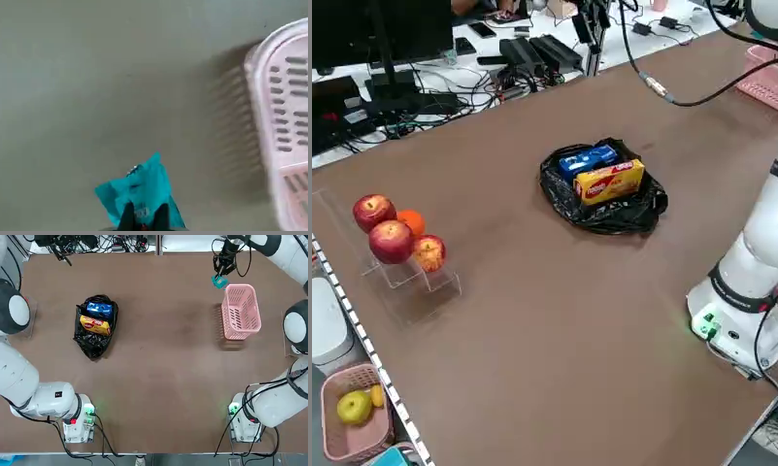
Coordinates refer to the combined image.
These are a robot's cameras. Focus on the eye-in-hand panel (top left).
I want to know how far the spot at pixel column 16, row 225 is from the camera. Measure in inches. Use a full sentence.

The spot at pixel column 16, row 225 has a depth from the camera of 21.4 inches.

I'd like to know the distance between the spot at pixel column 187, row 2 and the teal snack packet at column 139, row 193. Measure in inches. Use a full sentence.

The 3D distance between the spot at pixel column 187, row 2 and the teal snack packet at column 139, row 193 comes to 12.3 inches.

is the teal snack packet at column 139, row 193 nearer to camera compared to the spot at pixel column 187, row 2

yes

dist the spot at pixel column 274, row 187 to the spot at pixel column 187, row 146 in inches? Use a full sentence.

The distance separating the spot at pixel column 274, row 187 and the spot at pixel column 187, row 146 is roughly 7.1 inches.

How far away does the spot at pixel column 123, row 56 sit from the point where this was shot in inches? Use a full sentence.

In camera coordinates, the spot at pixel column 123, row 56 has a depth of 15.7 inches.

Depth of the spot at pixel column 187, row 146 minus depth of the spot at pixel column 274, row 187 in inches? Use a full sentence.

Measured from the camera, the spot at pixel column 187, row 146 sits behind the spot at pixel column 274, row 187 by 6.2 inches.

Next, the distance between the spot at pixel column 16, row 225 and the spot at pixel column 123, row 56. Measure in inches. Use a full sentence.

distance from the spot at pixel column 16, row 225 to the spot at pixel column 123, row 56 is roughly 18.1 inches

